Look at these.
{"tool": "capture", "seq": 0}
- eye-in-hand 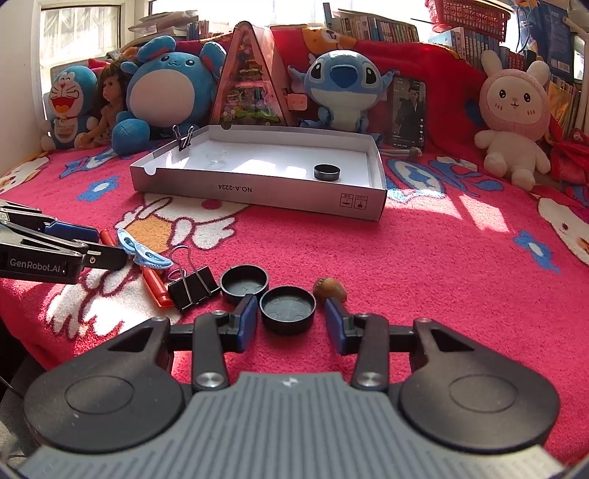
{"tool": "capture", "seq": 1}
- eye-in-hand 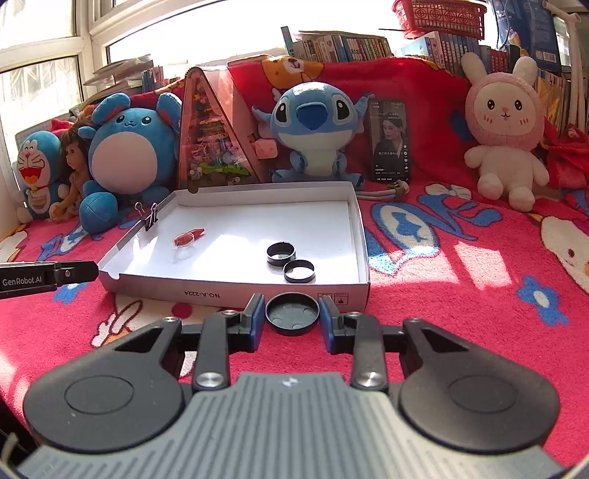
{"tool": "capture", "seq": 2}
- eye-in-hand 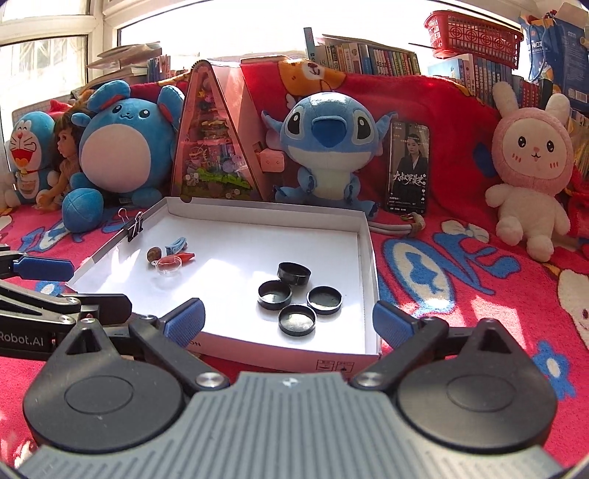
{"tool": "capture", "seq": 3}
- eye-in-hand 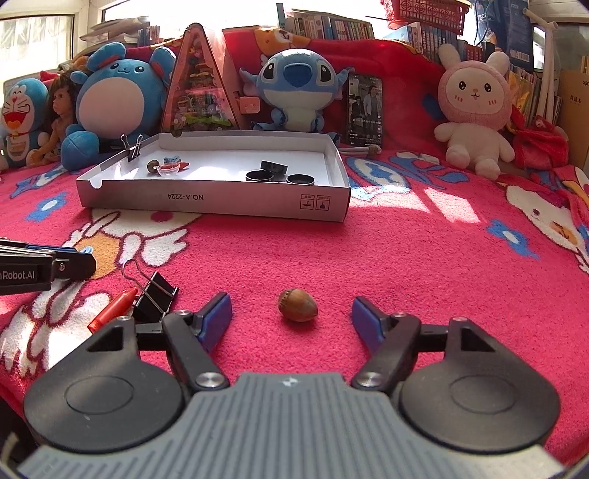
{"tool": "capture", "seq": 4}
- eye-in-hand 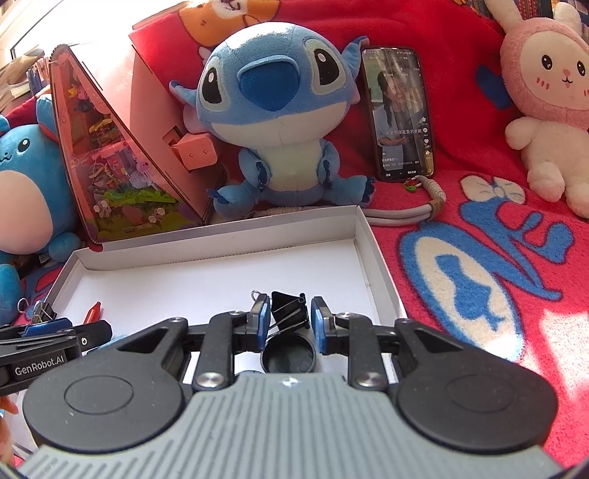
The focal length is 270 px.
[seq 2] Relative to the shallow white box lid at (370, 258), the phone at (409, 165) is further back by 15.3 centimetres.
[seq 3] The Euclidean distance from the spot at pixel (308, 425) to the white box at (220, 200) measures 22.6 centimetres.
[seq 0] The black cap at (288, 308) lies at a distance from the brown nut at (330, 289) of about 3.1 centimetres.
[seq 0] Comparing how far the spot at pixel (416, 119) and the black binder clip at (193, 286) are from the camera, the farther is the spot at pixel (416, 119).
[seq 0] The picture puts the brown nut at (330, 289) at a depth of 17.4 centimetres.
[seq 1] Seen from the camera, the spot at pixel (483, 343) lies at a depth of 17.9 centimetres.
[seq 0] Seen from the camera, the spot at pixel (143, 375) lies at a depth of 5.3 centimetres.
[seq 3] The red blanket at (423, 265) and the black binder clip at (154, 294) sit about 19.6 centimetres from each other.
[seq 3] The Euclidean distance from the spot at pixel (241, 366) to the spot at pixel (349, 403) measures 9.4 centimetres.
